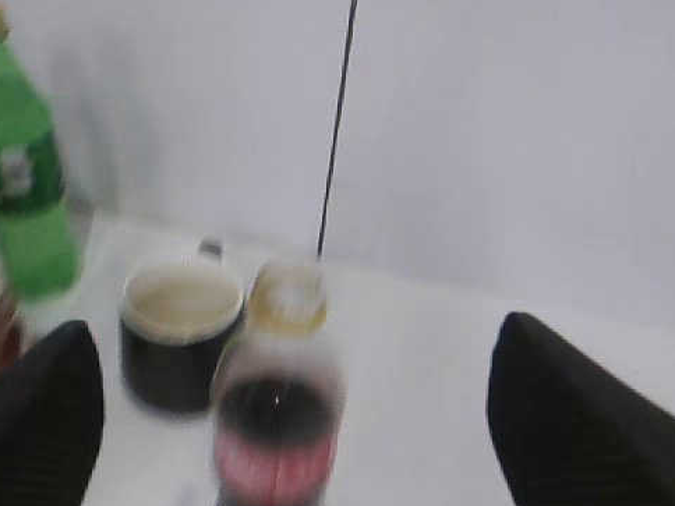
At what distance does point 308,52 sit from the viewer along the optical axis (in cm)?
45.7

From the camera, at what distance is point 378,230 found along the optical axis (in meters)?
0.54

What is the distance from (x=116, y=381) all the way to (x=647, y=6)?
39.6 centimetres

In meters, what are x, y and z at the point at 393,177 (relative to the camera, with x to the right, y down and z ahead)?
(0.042, -0.056, 0.508)

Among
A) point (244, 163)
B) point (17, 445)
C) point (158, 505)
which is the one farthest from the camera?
point (244, 163)

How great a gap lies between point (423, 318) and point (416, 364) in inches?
1.71

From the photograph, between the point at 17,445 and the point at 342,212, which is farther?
the point at 342,212

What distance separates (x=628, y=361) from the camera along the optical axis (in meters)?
0.49

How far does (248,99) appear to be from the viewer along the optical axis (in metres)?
0.49

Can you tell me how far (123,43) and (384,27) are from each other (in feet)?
0.63

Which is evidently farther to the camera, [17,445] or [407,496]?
[407,496]

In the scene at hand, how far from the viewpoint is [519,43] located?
426 millimetres

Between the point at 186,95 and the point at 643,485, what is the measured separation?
471 mm

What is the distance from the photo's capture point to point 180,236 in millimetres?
569

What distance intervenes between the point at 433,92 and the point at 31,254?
0.29 meters

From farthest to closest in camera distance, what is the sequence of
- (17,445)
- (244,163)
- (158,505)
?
(244,163) > (158,505) > (17,445)

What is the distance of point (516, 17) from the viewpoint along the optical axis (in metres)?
0.42

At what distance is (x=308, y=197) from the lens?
534mm

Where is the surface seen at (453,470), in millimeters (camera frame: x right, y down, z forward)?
(67, 125, 404)

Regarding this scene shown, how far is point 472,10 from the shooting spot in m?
0.42

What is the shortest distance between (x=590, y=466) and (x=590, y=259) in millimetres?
455

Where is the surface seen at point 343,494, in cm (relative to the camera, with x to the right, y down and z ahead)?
(0.3, 13.6, 39.2)

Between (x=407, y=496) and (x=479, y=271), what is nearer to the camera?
(x=407, y=496)
